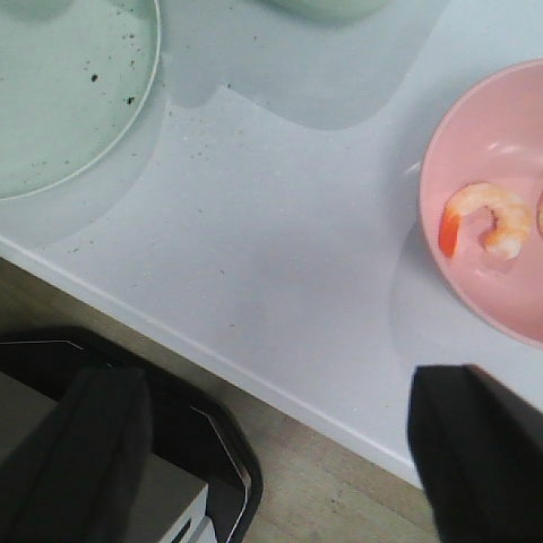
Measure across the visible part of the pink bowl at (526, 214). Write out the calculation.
Physical size ≈ 12.3 cm
Edge pixels: (526, 62), (526, 342)
Size in pixels = 342 - 62 = 280 px
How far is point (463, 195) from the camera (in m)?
0.285
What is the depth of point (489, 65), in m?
0.313
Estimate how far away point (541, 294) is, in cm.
27.9
